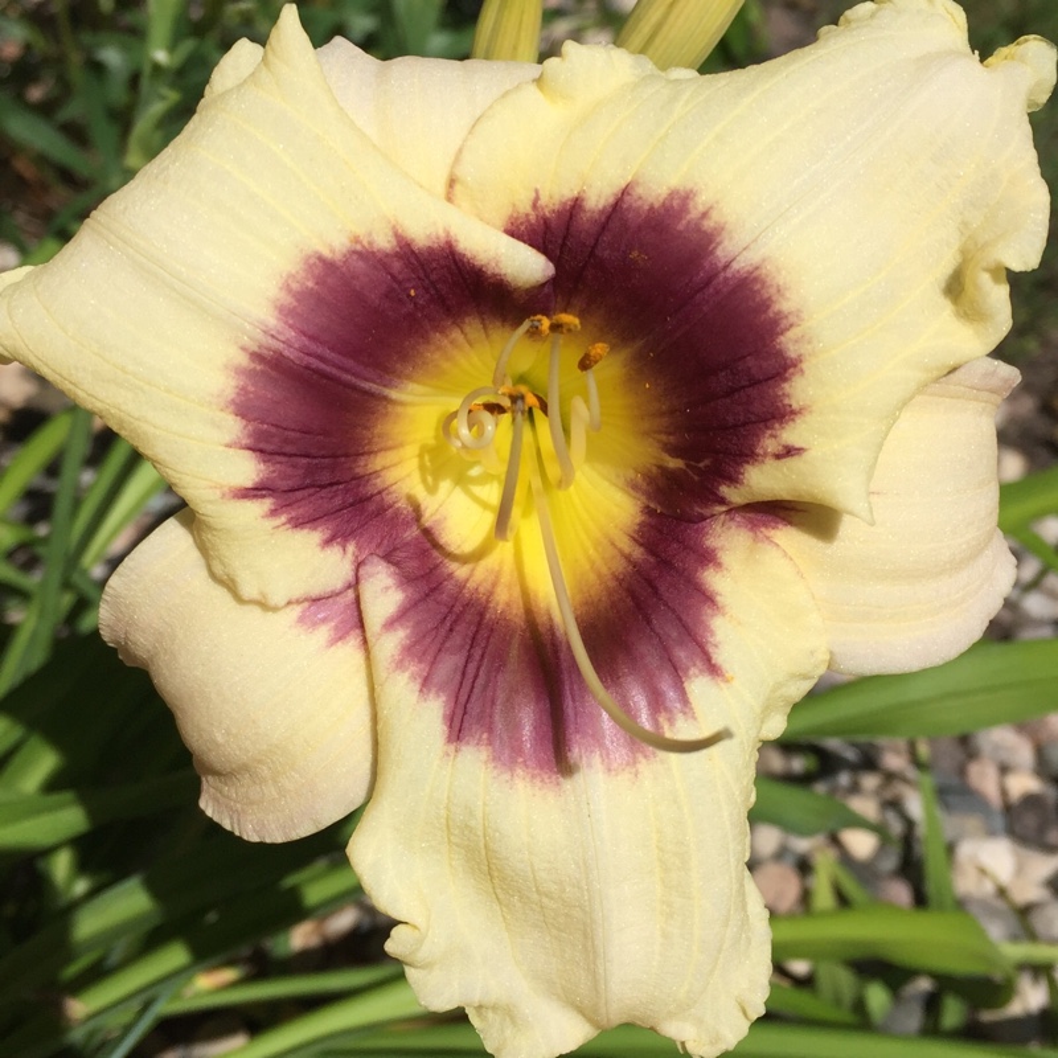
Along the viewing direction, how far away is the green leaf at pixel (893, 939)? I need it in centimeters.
I'd say 28.8 centimeters.
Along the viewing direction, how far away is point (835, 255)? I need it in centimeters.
I'd say 20.2 centimeters.
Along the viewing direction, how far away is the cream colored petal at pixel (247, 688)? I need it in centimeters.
I'd say 21.6 centimeters.
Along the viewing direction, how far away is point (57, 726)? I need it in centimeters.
I'd say 29.5 centimeters.
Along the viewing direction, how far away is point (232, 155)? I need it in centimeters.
I'd say 19.8 centimeters.
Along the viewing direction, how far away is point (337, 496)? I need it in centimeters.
I'd say 21.7 centimeters.
